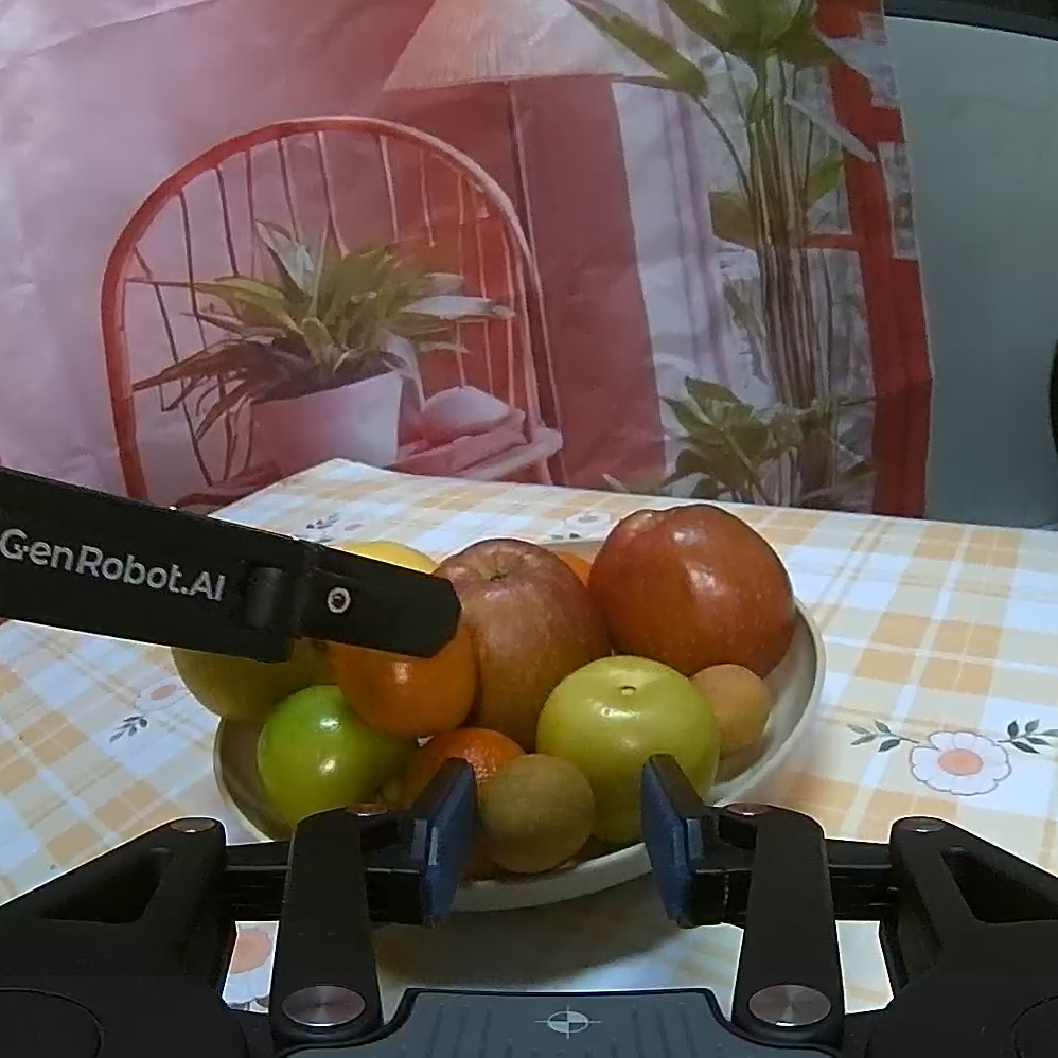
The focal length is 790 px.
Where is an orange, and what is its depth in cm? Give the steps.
Position in the image: (409, 697)
Endpoints: (342, 695), (476, 675)
Span in pixels = √((476 - 342)² + (695 - 675)²) = 135 px
Real span ≈ 3.5 cm
Distance = focal length · real span / span in pixels = 790 · 3.5 / 135 = 20.5 cm
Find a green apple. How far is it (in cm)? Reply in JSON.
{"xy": [320, 754], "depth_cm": 19.9}
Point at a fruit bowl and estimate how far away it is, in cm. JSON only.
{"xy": [797, 682], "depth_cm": 22.7}
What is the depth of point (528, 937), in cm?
18.1
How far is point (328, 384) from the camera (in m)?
0.681
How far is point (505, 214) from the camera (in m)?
0.681
